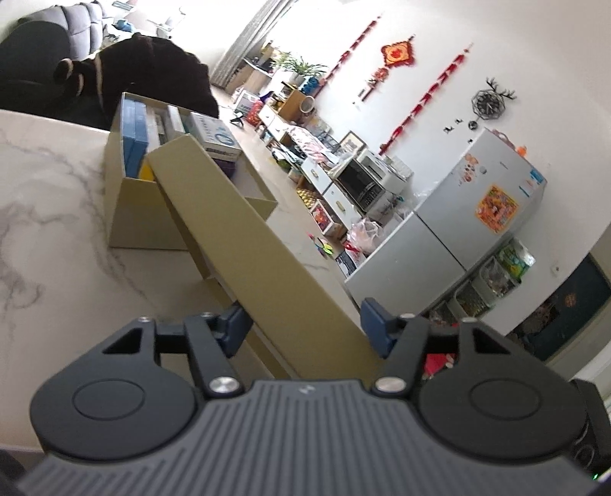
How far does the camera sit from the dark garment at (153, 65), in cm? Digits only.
78.6
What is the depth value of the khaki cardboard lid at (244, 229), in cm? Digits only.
14.1
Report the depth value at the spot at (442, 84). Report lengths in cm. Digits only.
210.6
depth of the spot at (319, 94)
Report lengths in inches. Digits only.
125.4
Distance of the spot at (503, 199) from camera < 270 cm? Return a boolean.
True
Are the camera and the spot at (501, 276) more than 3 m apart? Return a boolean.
False
